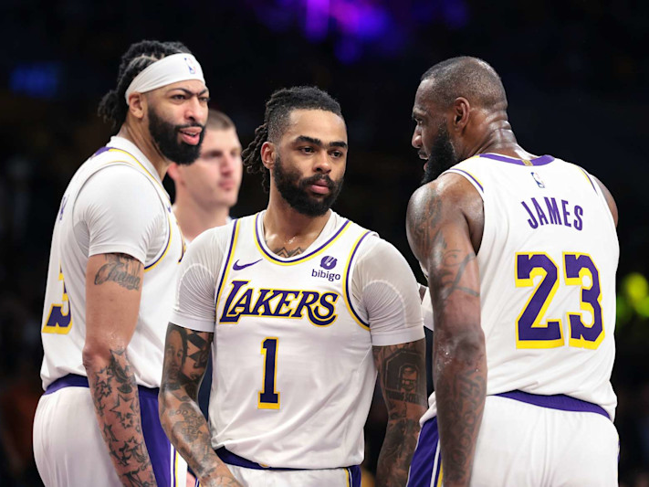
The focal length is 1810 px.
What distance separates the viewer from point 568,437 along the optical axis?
241 inches

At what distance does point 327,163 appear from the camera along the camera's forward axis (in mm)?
7215

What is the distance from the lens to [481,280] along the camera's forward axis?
637 centimetres

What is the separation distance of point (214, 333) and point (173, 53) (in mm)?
2303

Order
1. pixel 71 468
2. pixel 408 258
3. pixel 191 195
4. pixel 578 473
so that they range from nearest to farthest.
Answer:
1. pixel 578 473
2. pixel 71 468
3. pixel 191 195
4. pixel 408 258

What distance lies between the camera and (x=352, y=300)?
6899 mm

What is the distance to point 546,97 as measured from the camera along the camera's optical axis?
28.7 meters

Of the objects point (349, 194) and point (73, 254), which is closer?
point (73, 254)

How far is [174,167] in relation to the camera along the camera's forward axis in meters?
11.7

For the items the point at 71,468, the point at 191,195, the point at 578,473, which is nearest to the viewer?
the point at 578,473

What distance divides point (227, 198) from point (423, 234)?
17.2 ft

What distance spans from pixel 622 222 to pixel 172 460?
71.6 feet

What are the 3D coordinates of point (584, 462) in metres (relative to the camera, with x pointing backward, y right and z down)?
(-6.10, 0.88, 0.74)

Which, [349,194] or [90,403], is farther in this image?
[349,194]

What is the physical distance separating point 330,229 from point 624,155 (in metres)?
22.0

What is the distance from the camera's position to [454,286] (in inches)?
242

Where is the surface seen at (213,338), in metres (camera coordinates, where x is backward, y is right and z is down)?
(-7.31, -0.45, 0.38)

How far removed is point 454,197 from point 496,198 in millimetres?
154

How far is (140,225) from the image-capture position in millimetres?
7596

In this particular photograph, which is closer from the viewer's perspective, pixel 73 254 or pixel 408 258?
pixel 73 254

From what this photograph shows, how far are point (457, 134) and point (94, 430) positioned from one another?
194 centimetres

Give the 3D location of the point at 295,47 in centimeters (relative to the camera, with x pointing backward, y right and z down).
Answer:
(-3016, -49, -327)

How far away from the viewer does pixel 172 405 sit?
23.2 ft
